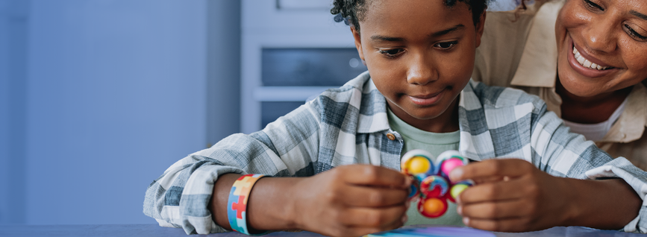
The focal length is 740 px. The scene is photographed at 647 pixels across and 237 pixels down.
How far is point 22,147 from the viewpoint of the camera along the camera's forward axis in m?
2.98

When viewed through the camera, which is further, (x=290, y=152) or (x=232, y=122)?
(x=232, y=122)

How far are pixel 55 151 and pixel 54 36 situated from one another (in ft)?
1.53

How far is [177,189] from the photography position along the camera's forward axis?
100 cm

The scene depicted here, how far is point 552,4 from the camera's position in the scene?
5.40 ft

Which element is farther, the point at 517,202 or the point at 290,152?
the point at 290,152

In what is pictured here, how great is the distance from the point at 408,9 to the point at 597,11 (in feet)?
1.67

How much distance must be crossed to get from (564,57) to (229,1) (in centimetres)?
194

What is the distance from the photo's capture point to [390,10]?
1.08 m

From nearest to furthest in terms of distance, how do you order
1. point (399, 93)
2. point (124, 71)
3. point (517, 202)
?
point (517, 202) → point (399, 93) → point (124, 71)

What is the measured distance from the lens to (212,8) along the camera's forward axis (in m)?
2.97

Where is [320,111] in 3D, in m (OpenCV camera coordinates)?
(-0.01, -0.01, 1.25)

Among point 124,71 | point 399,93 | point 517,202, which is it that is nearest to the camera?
point 517,202

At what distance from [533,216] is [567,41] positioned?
68cm

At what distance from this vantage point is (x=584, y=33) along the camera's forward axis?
1.41 m

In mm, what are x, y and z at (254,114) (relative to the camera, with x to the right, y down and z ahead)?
(-294, -17, 3135)

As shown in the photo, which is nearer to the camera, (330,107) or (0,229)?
(0,229)

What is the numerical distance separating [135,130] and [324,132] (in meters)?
1.87

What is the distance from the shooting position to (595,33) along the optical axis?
4.53 feet

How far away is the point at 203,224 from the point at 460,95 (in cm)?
56

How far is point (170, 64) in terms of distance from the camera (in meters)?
2.93

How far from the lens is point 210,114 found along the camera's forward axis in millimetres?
3021

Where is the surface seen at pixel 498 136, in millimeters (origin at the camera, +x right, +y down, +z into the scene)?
(291, 30, 1282)
